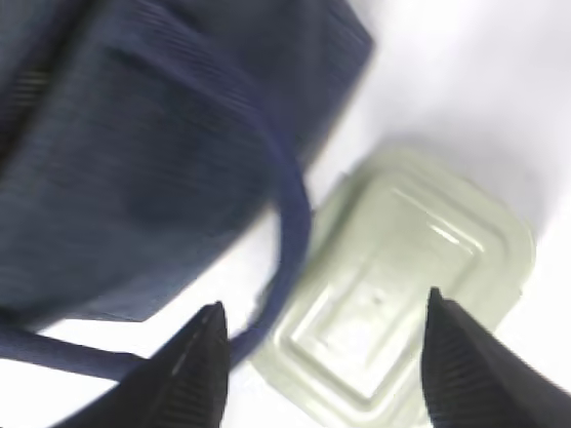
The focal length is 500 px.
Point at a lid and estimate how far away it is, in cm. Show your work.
Position in the image: (400, 299)
Edges: (303, 410), (471, 183)
Apparent size = √((471 − 303)² + (410 − 183)²) = 282 px
Real size ≈ 14.4 cm
Depth = focal length × real size ÷ apparent size = 500 × 14.4 ÷ 282 = 25.5 cm
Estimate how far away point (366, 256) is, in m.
0.251
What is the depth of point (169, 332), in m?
0.347
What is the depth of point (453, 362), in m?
0.097
